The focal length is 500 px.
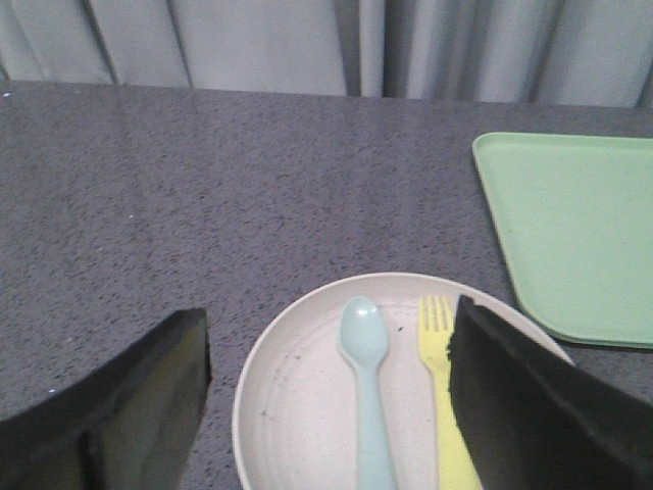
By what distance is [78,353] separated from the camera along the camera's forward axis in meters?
0.328

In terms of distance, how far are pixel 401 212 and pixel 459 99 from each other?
0.263 m

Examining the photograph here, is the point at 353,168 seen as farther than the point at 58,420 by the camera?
Yes

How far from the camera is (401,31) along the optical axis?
58.0cm

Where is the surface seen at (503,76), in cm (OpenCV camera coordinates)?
(20.9, -17.3, 59.8)

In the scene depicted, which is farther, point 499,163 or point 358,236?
point 499,163

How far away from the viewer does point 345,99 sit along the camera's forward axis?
610 millimetres

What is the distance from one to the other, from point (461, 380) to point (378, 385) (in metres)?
0.212

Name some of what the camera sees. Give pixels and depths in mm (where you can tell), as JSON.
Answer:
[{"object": "pale blue spoon", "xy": [367, 388], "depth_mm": 305}, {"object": "yellow fork", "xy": [446, 392]}, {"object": "off-white speckled plate", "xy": [307, 399], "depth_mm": 304}]

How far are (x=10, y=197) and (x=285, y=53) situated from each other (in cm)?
32.2

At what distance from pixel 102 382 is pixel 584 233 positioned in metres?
0.421

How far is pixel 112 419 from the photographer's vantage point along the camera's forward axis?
71 mm

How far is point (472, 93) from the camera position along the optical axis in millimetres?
628

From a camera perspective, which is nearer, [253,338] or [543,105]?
[253,338]

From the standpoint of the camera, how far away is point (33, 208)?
44.1cm

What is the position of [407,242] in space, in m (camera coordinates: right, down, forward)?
(0.067, 0.017, 0.414)

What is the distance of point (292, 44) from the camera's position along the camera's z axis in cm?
57.9

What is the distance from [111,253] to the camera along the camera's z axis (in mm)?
399
